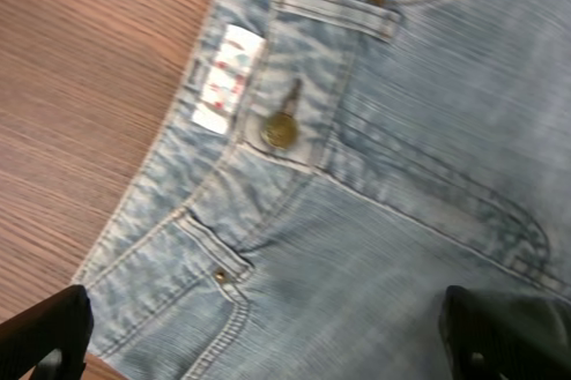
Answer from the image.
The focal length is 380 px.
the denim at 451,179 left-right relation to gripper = Right.
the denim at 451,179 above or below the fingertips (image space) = Above.
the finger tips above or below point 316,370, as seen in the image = Above.
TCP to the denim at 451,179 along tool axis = 109 millimetres.
